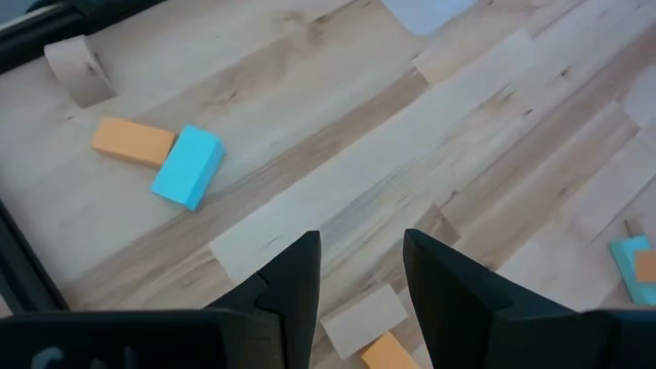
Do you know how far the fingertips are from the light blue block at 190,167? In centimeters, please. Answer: 19.6
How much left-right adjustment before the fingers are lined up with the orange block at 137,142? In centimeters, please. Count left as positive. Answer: 17.0
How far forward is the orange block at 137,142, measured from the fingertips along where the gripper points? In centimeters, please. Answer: 17.1
